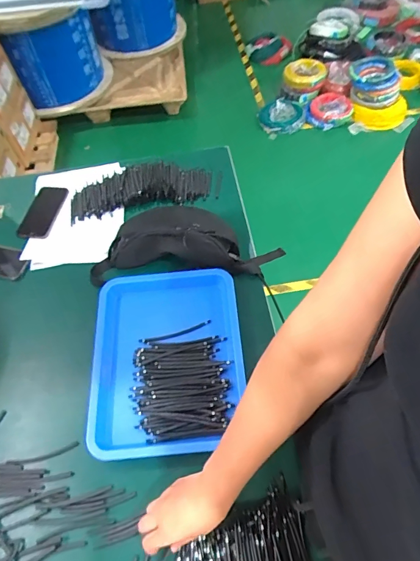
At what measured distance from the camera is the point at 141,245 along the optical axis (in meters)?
0.74

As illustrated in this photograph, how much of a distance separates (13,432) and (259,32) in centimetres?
270.8

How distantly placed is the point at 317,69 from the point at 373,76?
0.31m

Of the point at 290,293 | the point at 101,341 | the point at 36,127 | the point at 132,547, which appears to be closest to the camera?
the point at 132,547

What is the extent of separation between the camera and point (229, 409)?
61.3 centimetres

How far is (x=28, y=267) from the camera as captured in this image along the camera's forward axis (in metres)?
0.81

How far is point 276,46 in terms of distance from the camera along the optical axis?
2491 mm

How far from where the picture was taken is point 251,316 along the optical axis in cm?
77.0

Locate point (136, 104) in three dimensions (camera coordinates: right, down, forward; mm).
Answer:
(-425, -1016, 2114)

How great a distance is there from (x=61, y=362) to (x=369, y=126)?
2152 mm

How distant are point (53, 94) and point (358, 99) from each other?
1700 mm

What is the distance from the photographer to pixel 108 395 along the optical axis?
65.0 cm

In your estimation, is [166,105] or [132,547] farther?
[166,105]

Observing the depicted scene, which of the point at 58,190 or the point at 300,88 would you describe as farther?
the point at 300,88

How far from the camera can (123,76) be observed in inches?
91.66

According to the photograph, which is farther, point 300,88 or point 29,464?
point 300,88

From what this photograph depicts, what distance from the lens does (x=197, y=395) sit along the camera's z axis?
2.040ft

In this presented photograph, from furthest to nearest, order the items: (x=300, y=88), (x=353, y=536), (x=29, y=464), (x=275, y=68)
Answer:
(x=275, y=68)
(x=300, y=88)
(x=29, y=464)
(x=353, y=536)

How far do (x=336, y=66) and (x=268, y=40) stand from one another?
51.8 cm

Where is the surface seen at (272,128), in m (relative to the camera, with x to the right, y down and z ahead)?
(0.362, -0.881, 2.118)

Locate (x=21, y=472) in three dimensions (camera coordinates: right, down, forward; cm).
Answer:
(-30.4, 30.9, 59.2)

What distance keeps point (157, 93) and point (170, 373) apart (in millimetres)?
1925

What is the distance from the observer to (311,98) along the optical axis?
2155 mm
